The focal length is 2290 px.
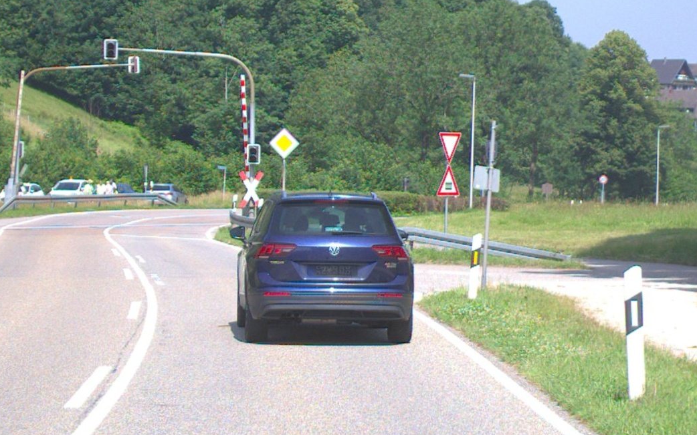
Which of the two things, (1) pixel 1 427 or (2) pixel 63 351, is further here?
(2) pixel 63 351

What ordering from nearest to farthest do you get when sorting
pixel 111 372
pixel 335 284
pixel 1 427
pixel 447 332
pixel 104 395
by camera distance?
1. pixel 1 427
2. pixel 104 395
3. pixel 111 372
4. pixel 335 284
5. pixel 447 332

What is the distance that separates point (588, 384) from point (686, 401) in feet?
6.51

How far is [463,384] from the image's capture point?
19.7 metres

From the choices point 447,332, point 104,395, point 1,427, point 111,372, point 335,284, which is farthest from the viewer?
point 447,332

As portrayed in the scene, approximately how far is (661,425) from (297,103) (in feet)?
151

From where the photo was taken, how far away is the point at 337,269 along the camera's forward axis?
23.6m

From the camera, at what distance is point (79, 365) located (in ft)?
71.2

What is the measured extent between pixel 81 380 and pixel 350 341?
5726mm

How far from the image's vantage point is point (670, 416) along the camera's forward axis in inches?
622

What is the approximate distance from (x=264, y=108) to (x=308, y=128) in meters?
14.7

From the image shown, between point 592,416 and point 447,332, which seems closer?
point 592,416

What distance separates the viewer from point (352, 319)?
928 inches

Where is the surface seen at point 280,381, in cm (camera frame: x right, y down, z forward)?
(-59, 142, 1997)

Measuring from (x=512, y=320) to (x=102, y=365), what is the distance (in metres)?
8.02

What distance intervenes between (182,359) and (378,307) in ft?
7.16

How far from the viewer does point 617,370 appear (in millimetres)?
20346

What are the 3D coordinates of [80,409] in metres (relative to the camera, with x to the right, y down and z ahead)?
(-2.01, 1.44, 17.20)

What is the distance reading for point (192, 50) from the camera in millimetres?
74919

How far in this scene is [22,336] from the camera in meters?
25.9

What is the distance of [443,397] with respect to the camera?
1858 cm

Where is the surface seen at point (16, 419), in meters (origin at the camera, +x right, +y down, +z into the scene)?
(-2.40, 1.46, 16.60)

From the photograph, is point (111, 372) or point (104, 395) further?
point (111, 372)
